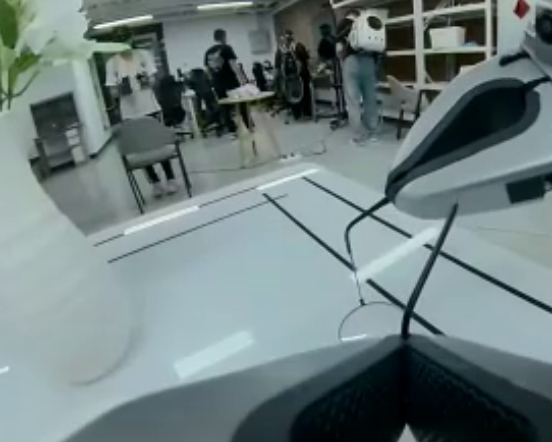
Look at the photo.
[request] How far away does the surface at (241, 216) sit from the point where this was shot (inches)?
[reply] Approx. 18.2 in
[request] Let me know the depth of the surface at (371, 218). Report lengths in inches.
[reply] Approx. 14.5 in
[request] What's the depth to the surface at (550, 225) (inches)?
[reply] Approx. 49.8 in
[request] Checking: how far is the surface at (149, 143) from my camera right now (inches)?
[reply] Approx. 102.6 in
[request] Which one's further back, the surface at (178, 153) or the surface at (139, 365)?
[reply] The surface at (178, 153)
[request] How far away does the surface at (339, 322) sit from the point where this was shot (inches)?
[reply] Approx. 9.7 in
